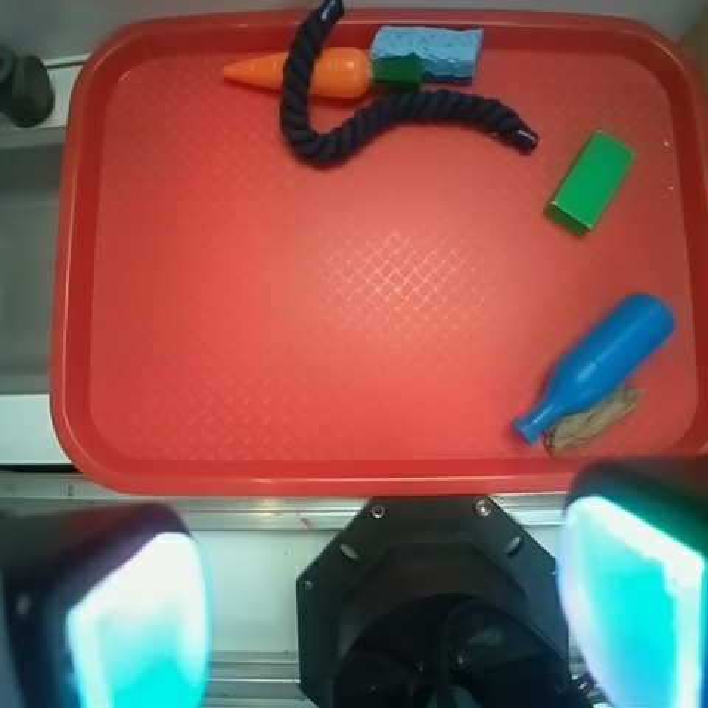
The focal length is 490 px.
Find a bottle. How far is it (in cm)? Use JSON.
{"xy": [634, 331], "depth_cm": 27.3}
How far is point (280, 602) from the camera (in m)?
0.277
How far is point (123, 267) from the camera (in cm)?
28.9
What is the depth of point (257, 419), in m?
0.283
